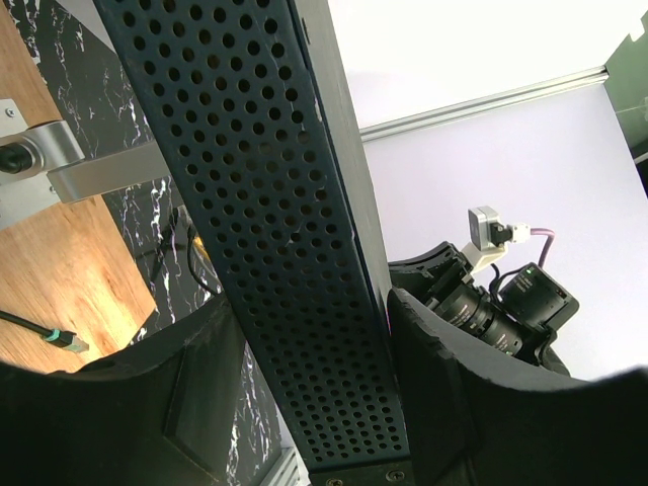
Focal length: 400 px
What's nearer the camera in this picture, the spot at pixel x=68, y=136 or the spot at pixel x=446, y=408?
The spot at pixel x=446, y=408
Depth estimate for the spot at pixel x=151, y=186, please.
59.8 cm
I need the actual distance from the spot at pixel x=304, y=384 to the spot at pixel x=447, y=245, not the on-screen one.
35.4 cm
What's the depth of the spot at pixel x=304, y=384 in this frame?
13.2 cm
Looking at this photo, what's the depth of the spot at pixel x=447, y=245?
45.1 cm
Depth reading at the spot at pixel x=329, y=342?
12.2 cm
